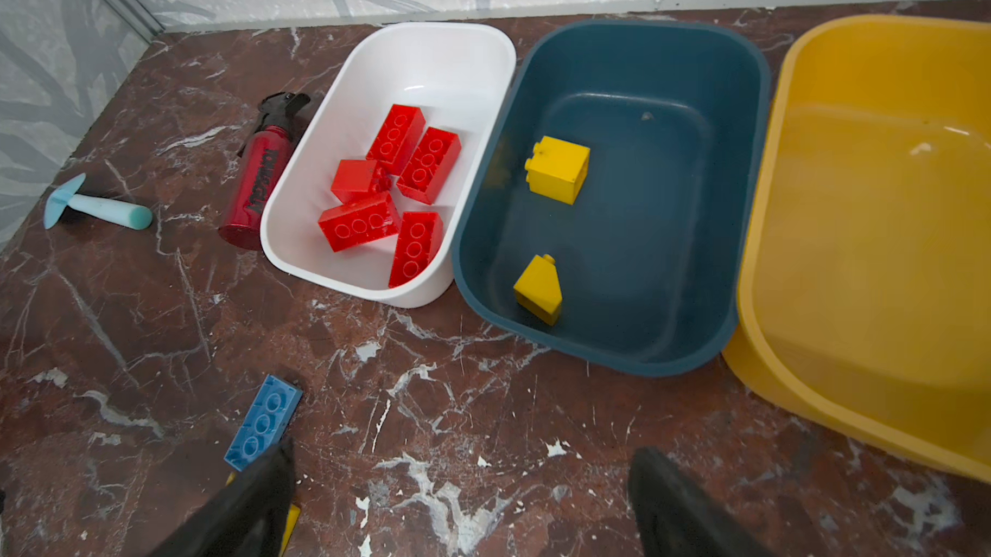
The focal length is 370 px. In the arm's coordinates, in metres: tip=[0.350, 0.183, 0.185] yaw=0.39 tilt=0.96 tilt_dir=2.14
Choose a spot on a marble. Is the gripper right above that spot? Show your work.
Marble: at (468, 438)
Where the gripper would land: (517, 453)
Error right in the image ≈ -0.034 m
Error up in the image ≈ 0.009 m
Image right, in the arm's axes = (cos(yaw), sin(yaw)) = (cos(0.39), sin(0.39)) = (0.925, 0.380)
Image up, in the arm's axes = (-sin(yaw), cos(yaw)) = (-0.380, 0.925)
Move = error right · image right + error up · image up = -0.034 · (0.925, 0.380) + 0.009 · (-0.380, 0.925) = (-0.035, -0.005) m
Target = tip + move = (0.350, 0.183) + (-0.035, -0.005) = (0.315, 0.178) m
Distance to move = √((-0.035)² + (-0.005)²) = 0.035 m
Lined up (within 0.02 m)? 0.035 ≥ 0.02, so no
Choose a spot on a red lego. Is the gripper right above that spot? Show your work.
Red lego: at (432, 162)
Where the gripper would land: (517, 453)
Error right in the image ≈ -0.057 m
Error up in the image ≈ 0.221 m
Image right, in the arm's axes = (cos(yaw), sin(yaw)) = (cos(0.39), sin(0.39)) = (0.925, 0.380)
Image up, in the arm's axes = (-sin(yaw), cos(yaw)) = (-0.380, 0.925)
Move = error right · image right + error up · image up = -0.057 · (0.925, 0.380) + 0.221 · (-0.380, 0.925) = (-0.137, 0.183) m
Target = tip + move = (0.350, 0.183) + (-0.137, 0.183) = (0.213, 0.366) m
Distance to move = √((-0.137)² + 0.183²) = 0.229 m
Lined up (within 0.02 m)? 0.229 ≥ 0.02, so no
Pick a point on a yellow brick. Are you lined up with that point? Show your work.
Yellow brick: at (558, 165)
Where the gripper would land: (517, 453)
Error right in the image ≈ 0.050 m
Error up in the image ≈ 0.187 m
Image right, in the arm's axes = (cos(yaw), sin(yaw)) = (cos(0.39), sin(0.39)) = (0.925, 0.380)
Image up, in the arm's axes = (-sin(yaw), cos(yaw)) = (-0.380, 0.925)
Move = error right · image right + error up · image up = 0.050 · (0.925, 0.380) + 0.187 · (-0.380, 0.925) = (-0.025, 0.192) m
Target = tip + move = (0.350, 0.183) + (-0.025, 0.192) = (0.325, 0.375) m
Distance to move = √((-0.025)² + 0.192²) = 0.194 m
Lined up (within 0.02 m)? 0.194 ≥ 0.02, so no
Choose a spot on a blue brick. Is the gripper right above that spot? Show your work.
Blue brick: at (269, 416)
Where the gripper would land: (517, 453)
Error right in the image ≈ -0.191 m
Error up in the image ≈ 0.025 m
Image right, in the arm's axes = (cos(yaw), sin(yaw)) = (cos(0.39), sin(0.39)) = (0.925, 0.380)
Image up, in the arm's axes = (-sin(yaw), cos(yaw)) = (-0.380, 0.925)
Move = error right · image right + error up · image up = -0.191 · (0.925, 0.380) + 0.025 · (-0.380, 0.925) = (-0.186, -0.049) m
Target = tip + move = (0.350, 0.183) + (-0.186, -0.049) = (0.164, 0.134) m
Distance to move = √((-0.186)² + (-0.049)²) = 0.192 m
Lined up (within 0.02 m)? 0.192 ≥ 0.02, so no
